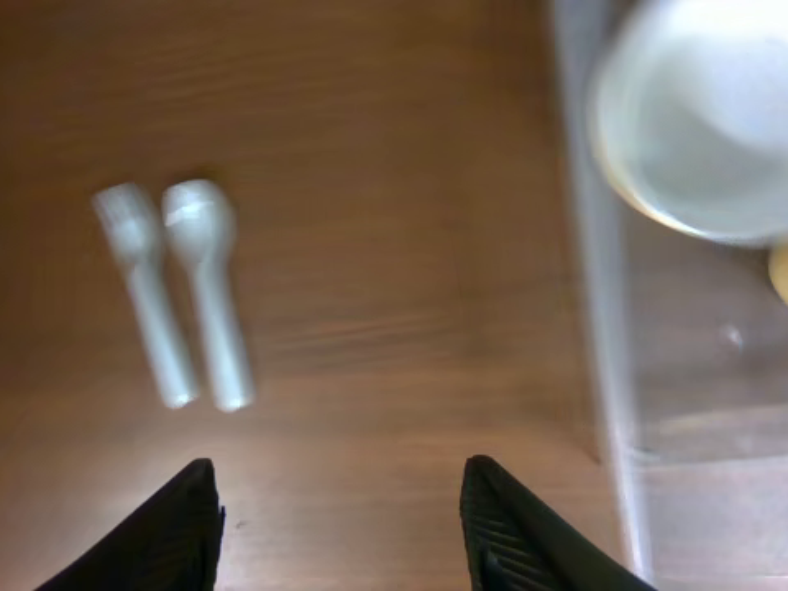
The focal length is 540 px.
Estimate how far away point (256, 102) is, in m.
0.341
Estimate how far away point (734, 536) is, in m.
0.336
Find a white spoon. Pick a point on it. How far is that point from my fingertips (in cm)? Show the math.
Where the fingertips would meet: pixel (341, 485), depth ≈ 9.5 cm
White spoon: pixel (201, 220), depth ≈ 35.7 cm
Ahead = object depth − fingertip depth = 35.7 − 9.5 = 26.2 cm
Right of the fingertips ≈ -9.7 cm
Down from the fingertips ≈ -8.5 cm
Distance = √(ahead² + right² + down²) = √(26.2² + (-9.7)² + (-8.5)²) = 29.2 cm
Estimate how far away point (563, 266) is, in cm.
32.4
